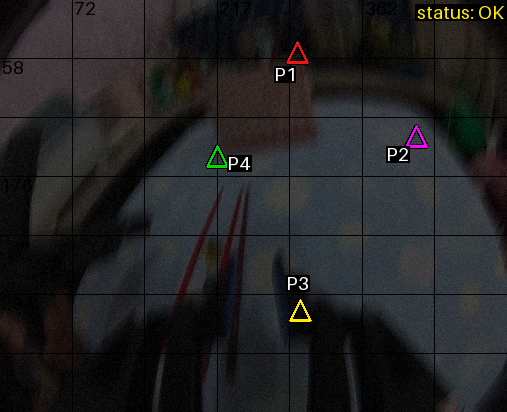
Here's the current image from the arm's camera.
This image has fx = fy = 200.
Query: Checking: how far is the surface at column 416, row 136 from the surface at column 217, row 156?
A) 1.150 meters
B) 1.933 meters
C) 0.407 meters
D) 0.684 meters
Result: C)
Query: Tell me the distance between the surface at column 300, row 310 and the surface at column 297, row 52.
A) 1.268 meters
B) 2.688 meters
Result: A)
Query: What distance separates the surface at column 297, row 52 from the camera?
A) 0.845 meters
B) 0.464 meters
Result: A)
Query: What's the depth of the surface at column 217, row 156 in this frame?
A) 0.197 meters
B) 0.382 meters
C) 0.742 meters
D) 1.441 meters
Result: B)
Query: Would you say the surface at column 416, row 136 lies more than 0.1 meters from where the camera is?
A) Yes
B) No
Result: A)
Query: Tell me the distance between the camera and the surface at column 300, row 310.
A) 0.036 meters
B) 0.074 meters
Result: B)
